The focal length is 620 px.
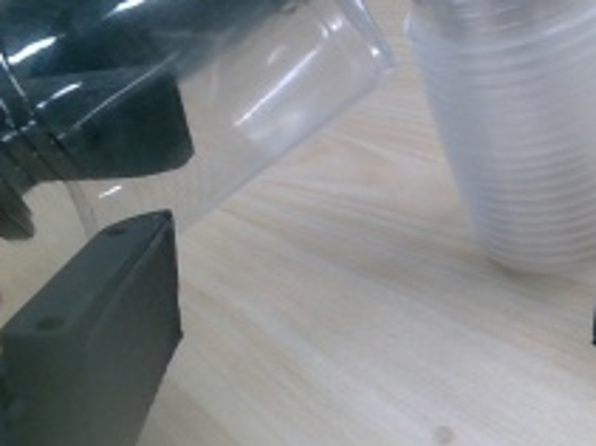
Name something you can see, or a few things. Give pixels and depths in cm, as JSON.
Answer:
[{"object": "cup", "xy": [103, 86], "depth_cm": 13.3}]

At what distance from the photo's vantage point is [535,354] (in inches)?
7.70

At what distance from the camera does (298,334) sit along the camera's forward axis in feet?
0.811

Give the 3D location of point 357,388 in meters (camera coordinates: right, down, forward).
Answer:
(0.021, 0.058, 0.215)

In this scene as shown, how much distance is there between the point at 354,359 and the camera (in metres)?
0.225

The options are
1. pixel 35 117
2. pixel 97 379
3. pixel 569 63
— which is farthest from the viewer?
pixel 569 63

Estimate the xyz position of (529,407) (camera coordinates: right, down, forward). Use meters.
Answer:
(0.070, 0.056, 0.182)

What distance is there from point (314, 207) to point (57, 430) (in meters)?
0.246

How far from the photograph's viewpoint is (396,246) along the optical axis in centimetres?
26.3

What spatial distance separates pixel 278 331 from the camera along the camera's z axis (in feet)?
0.830

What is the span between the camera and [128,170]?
0.464 feet

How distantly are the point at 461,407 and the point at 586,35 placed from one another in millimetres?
117

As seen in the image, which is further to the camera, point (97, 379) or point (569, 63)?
point (569, 63)

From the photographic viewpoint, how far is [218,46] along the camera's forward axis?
0.451 ft

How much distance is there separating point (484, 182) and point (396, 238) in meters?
0.068

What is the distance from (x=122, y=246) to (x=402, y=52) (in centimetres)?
35.5

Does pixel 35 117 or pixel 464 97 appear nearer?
pixel 35 117

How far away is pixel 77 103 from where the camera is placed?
5.21 inches
